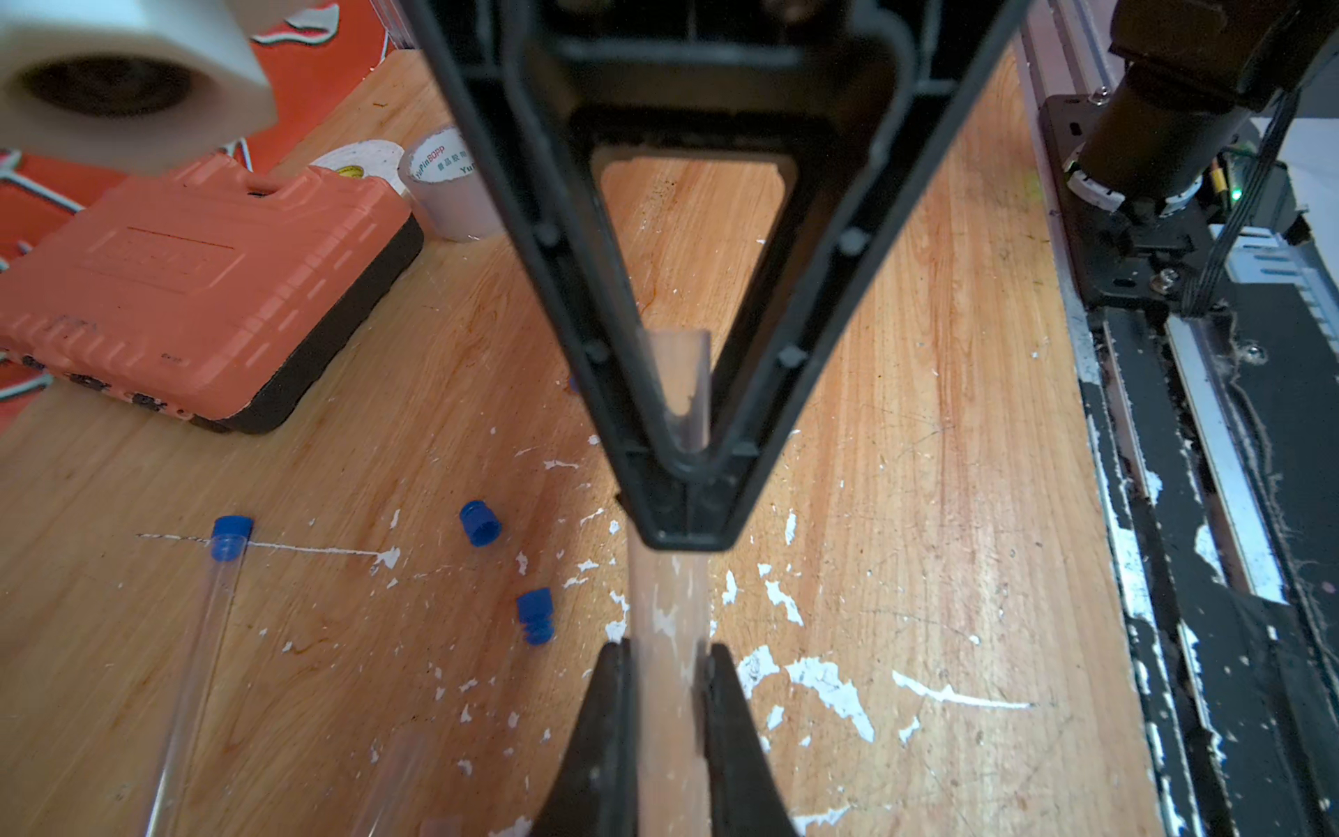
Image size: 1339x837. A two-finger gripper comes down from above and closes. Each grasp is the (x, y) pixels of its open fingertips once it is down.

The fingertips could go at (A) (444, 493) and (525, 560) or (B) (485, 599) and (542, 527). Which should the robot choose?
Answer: A

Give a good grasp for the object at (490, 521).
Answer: [[453, 563], [507, 492]]

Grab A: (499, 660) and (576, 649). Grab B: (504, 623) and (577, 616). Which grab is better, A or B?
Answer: B

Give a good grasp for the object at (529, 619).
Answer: [[503, 624], [579, 615]]

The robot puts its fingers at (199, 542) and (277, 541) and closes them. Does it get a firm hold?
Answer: Yes

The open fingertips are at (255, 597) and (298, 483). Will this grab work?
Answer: No

